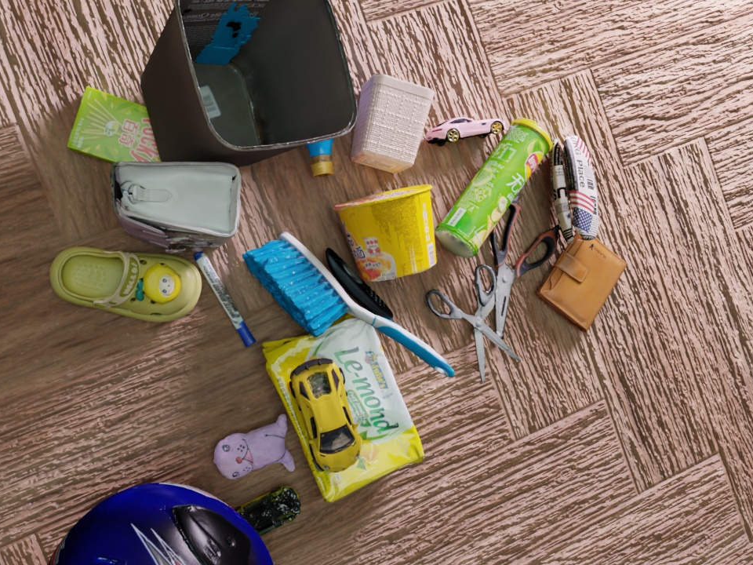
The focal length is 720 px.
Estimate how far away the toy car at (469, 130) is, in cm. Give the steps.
Edge pixels: (425, 138), (503, 122)
Actual size ≈ 11.8 cm
Size in pixels = √((503 − 425)² + (138 − 122)²) = 80 px
Distance from the camera = focal length × actual size / size in pixels = 720 × 11.8 / 80 = 106.2 cm
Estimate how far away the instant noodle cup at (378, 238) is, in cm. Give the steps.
Edge pixels: (334, 210), (432, 187)
Actual size ≈ 13.9 cm
Size in pixels = √((432 − 334)² + (210 − 187)²) = 101 px
Distance from the camera = focal length × actual size / size in pixels = 720 × 13.9 / 101 = 99.1 cm
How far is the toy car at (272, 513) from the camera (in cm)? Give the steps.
Edge pixels: (246, 520), (298, 495)
Actual size ≈ 7.9 cm
Size in pixels = √((298 − 246)² + (520 − 495)²) = 58 px
Distance from the camera = focal length × actual size / size in pixels = 720 × 7.9 / 58 = 98.1 cm
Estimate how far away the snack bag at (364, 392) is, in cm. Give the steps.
Edge pixels: (300, 335), (365, 485)
Actual size ≈ 22.7 cm
Size in pixels = √((365 − 300)² + (485 − 335)²) = 163 px
Distance from the camera = focal length × actual size / size in pixels = 720 × 22.7 / 163 = 100.3 cm
